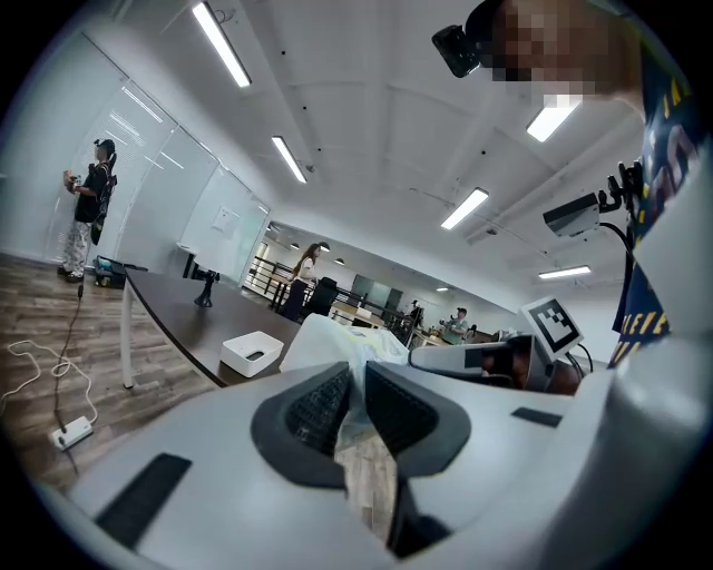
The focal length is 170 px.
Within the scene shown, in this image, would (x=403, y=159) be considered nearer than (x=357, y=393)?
No

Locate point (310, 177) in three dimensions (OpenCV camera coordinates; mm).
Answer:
(-1176, -2721, 3899)

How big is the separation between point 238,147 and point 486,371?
4065 mm

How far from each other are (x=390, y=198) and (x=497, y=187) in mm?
2310

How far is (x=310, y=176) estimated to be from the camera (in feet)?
12.592

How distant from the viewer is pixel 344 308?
2971 mm

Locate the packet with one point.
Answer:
[333,343]

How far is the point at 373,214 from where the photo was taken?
392.4 centimetres

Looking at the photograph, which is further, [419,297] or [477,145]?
[419,297]

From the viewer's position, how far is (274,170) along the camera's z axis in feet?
11.231

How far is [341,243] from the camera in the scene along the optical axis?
4.000 metres

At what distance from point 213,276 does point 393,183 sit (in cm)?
363.2

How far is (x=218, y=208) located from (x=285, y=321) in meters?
3.090

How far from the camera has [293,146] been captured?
2754 mm

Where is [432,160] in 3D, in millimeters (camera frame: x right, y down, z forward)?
(1298, -2037, 2324)

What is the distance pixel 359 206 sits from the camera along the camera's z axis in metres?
3.955

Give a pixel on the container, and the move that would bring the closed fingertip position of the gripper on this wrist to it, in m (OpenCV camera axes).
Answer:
(251, 352), offset (-0.390, 0.206, 0.424)

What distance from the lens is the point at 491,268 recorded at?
3.662m

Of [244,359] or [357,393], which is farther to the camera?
[244,359]
